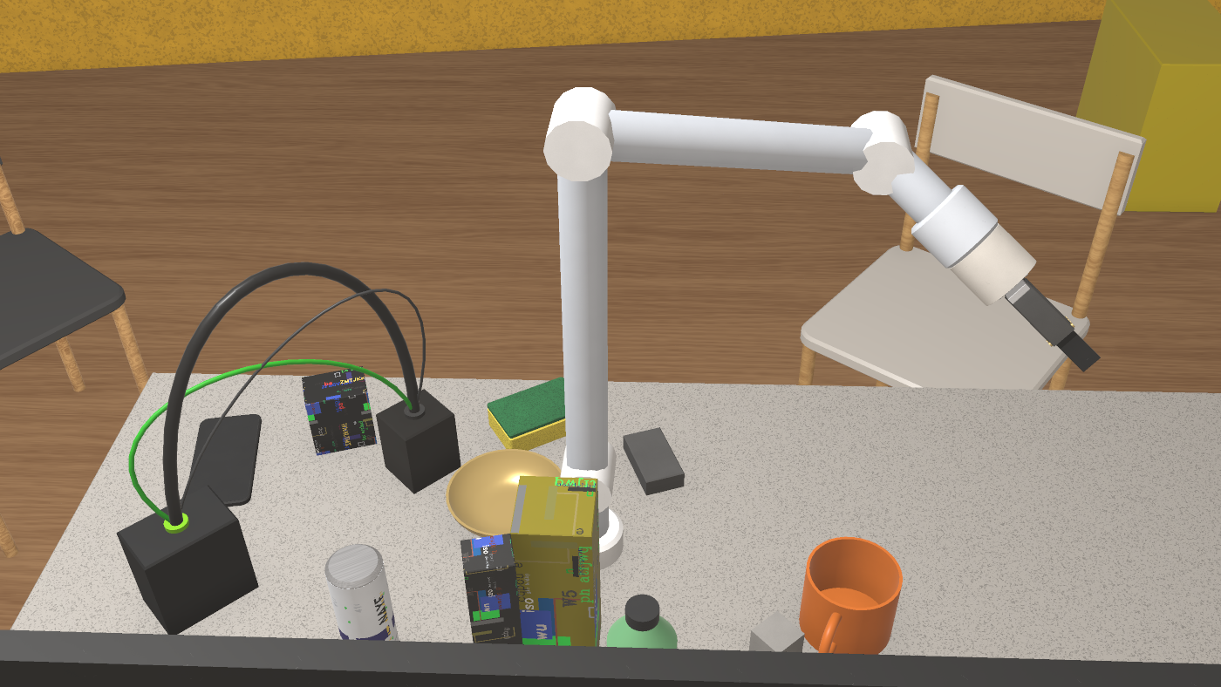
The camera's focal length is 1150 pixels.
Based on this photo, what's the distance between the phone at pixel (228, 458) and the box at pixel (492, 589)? 51.9 cm
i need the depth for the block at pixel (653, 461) 131.6 cm
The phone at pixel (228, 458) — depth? 134.9 cm
